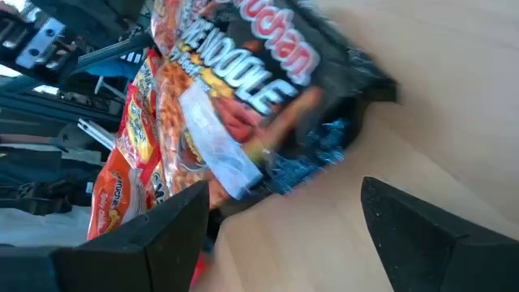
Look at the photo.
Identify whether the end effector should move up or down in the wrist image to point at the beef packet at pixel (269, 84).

up

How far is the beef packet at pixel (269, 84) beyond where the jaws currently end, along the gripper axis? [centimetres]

2.1

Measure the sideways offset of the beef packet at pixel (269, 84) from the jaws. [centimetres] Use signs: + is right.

-0.6

